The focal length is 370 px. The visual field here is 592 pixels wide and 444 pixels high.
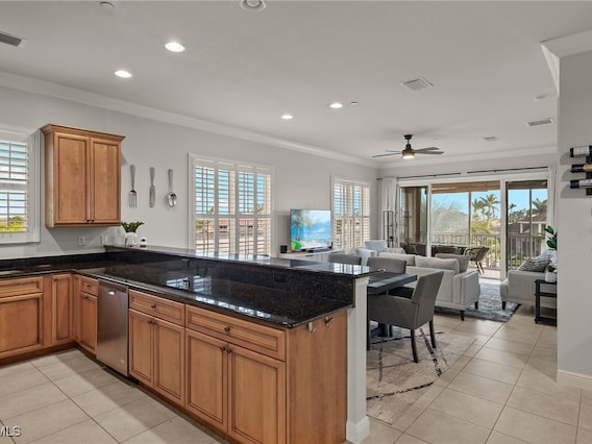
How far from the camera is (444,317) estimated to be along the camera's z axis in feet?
17.9

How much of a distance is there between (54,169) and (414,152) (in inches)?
205

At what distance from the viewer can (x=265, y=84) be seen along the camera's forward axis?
4076mm

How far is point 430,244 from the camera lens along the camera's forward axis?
952 cm

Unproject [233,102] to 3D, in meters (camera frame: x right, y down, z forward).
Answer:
(-0.79, -1.52, 4.68)

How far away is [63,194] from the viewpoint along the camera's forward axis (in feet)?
12.8

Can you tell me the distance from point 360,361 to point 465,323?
3.36 m

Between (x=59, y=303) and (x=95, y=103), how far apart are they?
2368 millimetres

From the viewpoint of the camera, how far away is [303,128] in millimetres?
6083

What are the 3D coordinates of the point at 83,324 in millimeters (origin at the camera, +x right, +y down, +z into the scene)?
(-2174, 1051, 3706)

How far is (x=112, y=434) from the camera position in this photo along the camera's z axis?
2.44m

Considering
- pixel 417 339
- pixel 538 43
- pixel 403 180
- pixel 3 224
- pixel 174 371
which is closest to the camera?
pixel 174 371

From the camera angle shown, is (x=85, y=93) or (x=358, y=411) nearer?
(x=358, y=411)

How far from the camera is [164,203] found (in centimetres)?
511

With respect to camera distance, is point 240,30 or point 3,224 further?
point 3,224

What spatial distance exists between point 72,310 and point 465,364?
13.5 ft

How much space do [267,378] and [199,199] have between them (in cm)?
395

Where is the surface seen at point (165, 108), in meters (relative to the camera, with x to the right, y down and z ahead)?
(-1.76, -1.52, 4.90)

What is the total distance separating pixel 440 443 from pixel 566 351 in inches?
65.5

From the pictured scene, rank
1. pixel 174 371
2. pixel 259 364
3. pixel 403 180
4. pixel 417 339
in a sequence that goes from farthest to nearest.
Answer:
pixel 403 180 → pixel 417 339 → pixel 174 371 → pixel 259 364

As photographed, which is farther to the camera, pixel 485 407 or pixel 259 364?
pixel 485 407

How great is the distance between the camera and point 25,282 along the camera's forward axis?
138 inches

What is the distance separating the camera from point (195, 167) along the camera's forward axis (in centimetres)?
549
